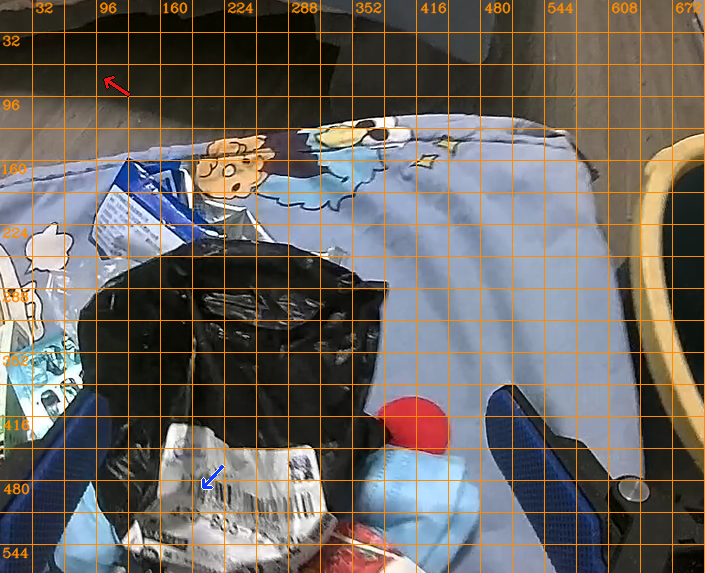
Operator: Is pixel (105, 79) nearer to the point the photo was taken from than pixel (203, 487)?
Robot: no
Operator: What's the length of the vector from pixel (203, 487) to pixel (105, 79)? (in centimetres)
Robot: approx. 84cm
